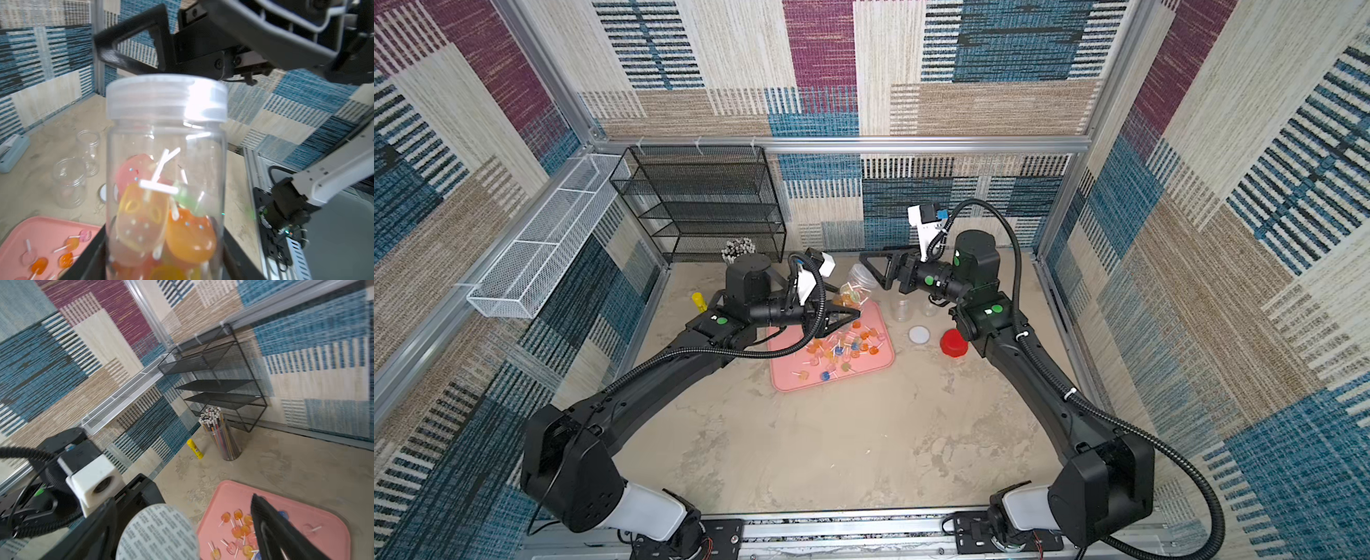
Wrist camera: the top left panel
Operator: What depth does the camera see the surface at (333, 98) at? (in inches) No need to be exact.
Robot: It's about 22 in away.
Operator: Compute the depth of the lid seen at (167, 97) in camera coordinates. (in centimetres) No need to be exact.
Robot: That's 6 cm.
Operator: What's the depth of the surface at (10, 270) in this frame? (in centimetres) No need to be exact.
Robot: 23 cm from the camera.
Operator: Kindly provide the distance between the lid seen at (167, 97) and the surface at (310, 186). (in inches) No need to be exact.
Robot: About 17 in apart.
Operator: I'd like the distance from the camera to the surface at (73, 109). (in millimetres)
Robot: It's 544 mm away.
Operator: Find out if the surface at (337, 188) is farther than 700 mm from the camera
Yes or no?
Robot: No.
